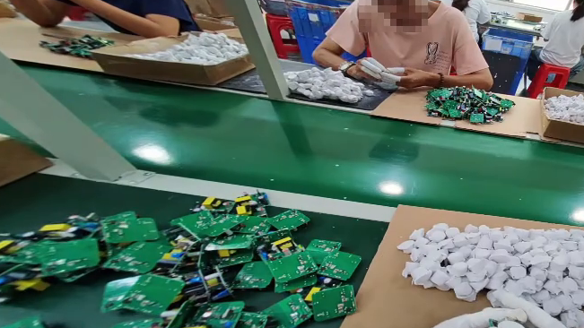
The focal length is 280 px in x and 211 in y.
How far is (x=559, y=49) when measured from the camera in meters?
2.05

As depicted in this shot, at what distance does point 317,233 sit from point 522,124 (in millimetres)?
669

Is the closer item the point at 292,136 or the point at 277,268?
the point at 277,268

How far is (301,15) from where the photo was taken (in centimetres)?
316.4

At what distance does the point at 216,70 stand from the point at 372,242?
0.84 meters

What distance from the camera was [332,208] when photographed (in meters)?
0.51

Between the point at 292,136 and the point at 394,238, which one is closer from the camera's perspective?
the point at 394,238

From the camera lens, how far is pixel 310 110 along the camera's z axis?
3.141 ft

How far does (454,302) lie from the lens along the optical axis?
29.3 cm

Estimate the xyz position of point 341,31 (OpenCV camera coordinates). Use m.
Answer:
(0.158, -0.618, 1.139)

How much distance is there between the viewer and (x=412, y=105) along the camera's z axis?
2.750 ft

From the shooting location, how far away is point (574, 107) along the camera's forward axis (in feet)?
2.04

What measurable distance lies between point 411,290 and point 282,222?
0.767 feet

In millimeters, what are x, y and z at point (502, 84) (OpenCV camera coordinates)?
(1837, -1150, 2385)

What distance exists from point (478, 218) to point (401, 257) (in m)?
0.14

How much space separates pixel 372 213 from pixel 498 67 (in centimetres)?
288.1

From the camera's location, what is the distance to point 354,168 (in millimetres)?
1357

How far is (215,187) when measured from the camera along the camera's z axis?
1.995ft

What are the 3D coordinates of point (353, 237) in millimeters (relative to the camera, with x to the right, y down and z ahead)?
(70, 142, 438)

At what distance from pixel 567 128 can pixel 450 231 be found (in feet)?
1.84
